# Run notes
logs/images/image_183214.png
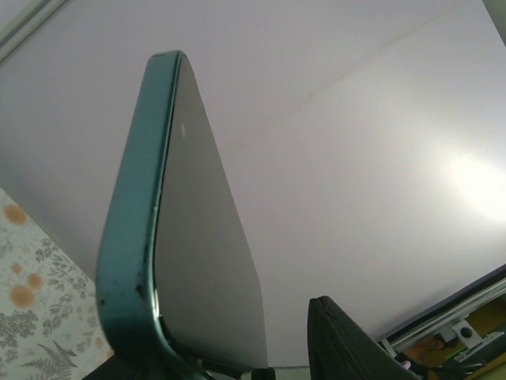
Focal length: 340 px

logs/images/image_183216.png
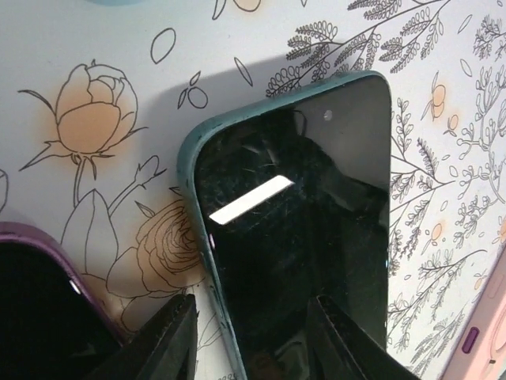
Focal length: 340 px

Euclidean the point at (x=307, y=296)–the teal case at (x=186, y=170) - 6.1 centimeters
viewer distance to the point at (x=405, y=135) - 13.6 centimeters
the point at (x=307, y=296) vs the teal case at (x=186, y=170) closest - the teal case at (x=186, y=170)
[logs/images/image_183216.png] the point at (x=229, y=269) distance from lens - 8.9 centimeters
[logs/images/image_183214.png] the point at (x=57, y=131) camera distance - 68.5 centimeters
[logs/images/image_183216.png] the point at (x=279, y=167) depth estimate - 8.9 centimeters
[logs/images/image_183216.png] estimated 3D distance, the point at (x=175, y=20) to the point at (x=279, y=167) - 4.2 centimeters
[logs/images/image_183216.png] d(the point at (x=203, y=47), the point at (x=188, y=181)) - 3.2 centimeters
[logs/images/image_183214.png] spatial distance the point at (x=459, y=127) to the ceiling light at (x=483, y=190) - 15.2 centimeters
